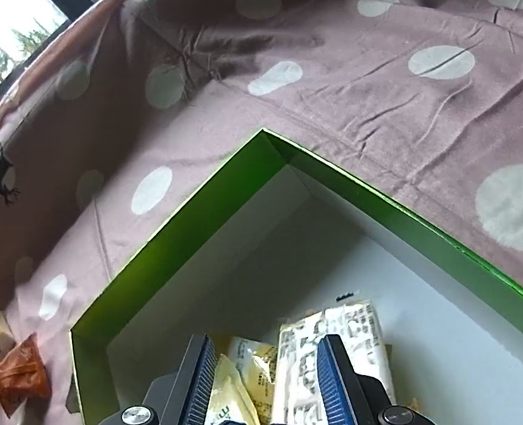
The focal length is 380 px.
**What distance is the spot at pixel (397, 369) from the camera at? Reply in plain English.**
0.173 m, roughly.

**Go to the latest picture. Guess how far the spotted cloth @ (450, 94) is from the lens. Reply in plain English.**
Roughly 0.279 m.

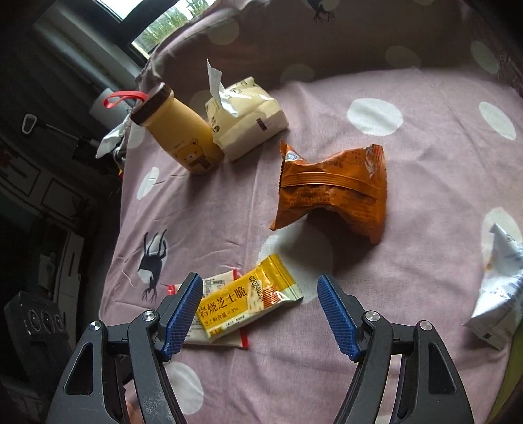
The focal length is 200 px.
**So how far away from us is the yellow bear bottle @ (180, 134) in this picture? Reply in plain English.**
I'd estimate 0.218 m.

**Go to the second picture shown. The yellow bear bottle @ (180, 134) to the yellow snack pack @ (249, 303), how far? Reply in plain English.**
Estimated: 0.207 m.

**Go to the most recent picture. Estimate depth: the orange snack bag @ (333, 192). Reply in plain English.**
It's about 0.122 m away.

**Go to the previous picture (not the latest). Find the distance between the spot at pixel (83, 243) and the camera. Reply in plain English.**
The camera is 0.470 m from the spot at pixel (83, 243).

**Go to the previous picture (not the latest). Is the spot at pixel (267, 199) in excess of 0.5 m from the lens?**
no

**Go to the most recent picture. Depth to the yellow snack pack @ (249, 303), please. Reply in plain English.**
Close to 0.152 m.

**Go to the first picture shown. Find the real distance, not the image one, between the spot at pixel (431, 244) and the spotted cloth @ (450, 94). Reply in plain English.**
0.199 m or so.

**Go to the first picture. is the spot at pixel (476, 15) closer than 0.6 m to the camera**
yes

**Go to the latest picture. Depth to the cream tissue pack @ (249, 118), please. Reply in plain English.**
0.206 m, roughly.

